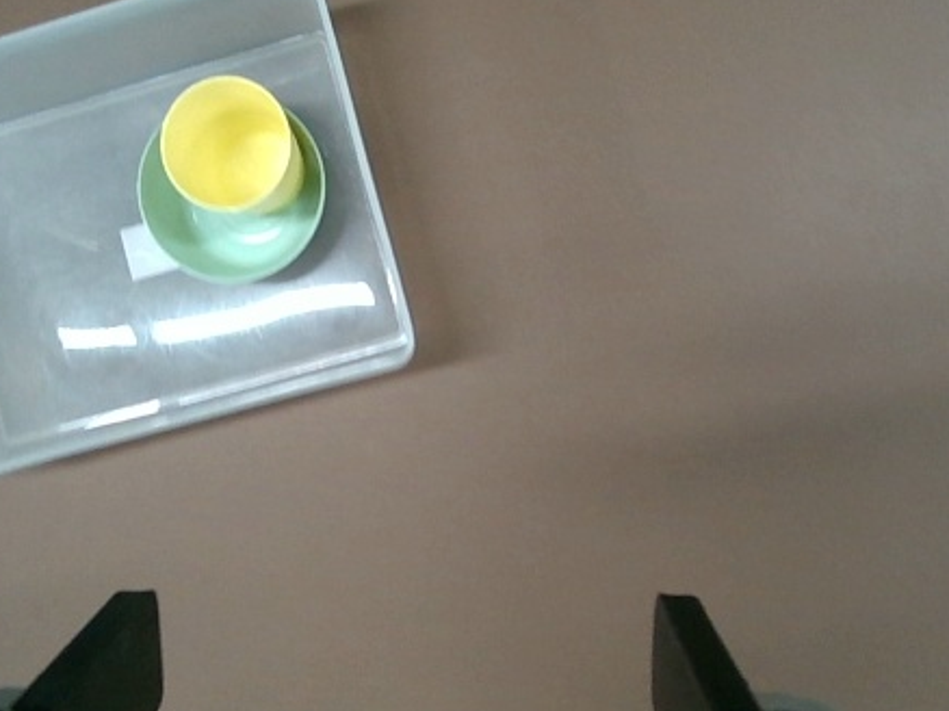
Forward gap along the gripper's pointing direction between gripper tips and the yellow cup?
Around 364 millimeters to go.

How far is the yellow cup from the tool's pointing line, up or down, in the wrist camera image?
140 millimeters up in the tool frame.

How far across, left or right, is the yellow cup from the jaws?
From here, 132 millimeters left.

